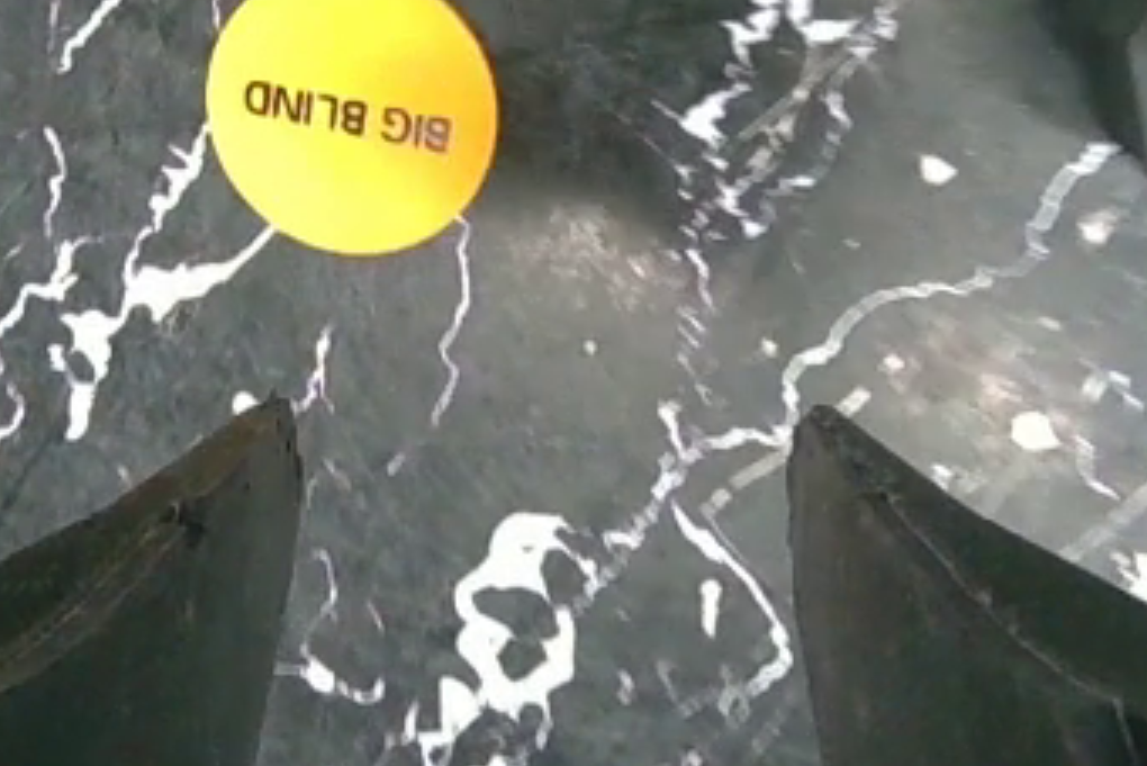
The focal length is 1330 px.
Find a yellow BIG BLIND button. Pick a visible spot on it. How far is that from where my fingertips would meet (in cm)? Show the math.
Where the fingertips would meet: pixel (538, 439), depth ≈ 14.9 cm
Yellow BIG BLIND button: pixel (352, 96), depth ≈ 21.3 cm
Ahead = object depth - fingertip depth = 21.3 - 14.9 = 6.4 cm
Right of the fingertips ≈ -3.0 cm
Down from the fingertips ≈ -4.6 cm
Total distance = √(ahead² + right² + down²) = √(6.4² + (-3.0)² + (-4.6)²) = 8.4 cm
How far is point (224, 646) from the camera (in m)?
0.12
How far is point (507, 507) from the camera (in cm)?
23.9
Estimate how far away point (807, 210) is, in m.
0.21
